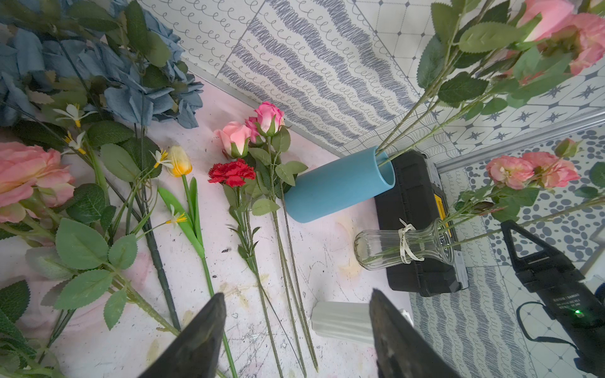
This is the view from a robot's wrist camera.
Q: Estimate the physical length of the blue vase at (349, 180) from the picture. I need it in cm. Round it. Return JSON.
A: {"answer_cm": 21}
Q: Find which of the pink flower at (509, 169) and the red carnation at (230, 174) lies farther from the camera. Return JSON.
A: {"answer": "pink flower"}
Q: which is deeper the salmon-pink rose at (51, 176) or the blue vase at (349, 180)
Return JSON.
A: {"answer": "blue vase"}
